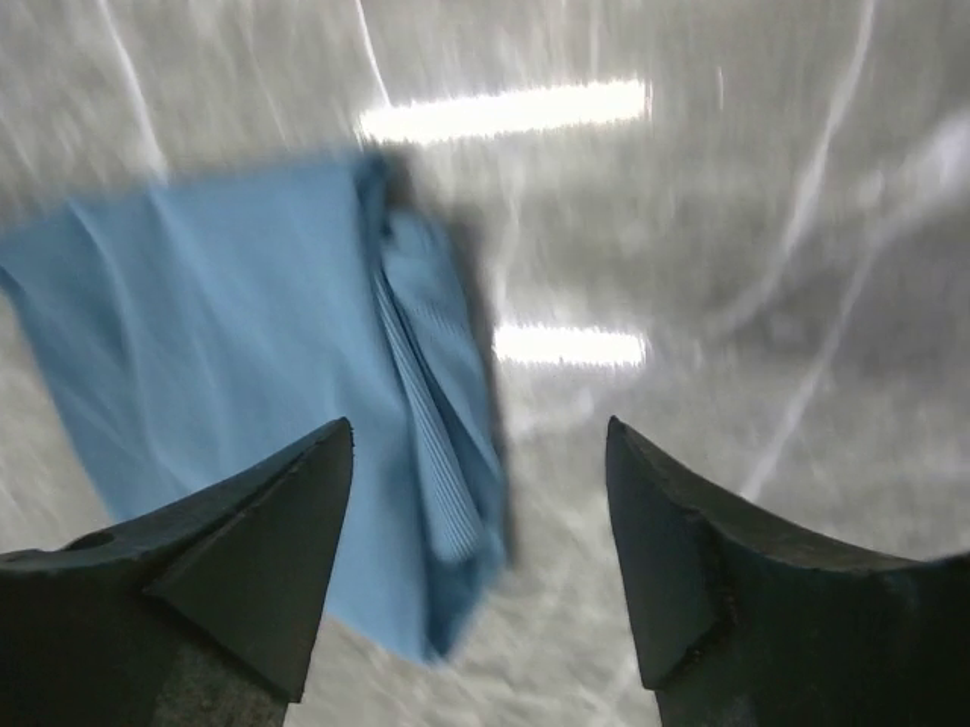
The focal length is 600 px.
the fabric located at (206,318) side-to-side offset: left: 4.7 in
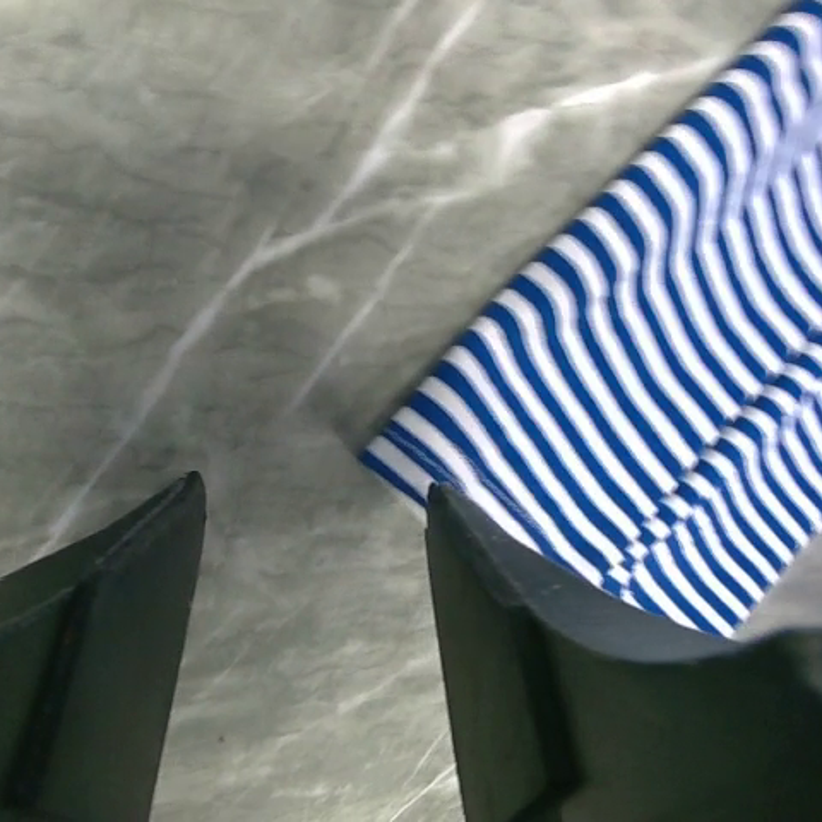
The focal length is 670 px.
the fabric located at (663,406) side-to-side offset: right: 4.0 in
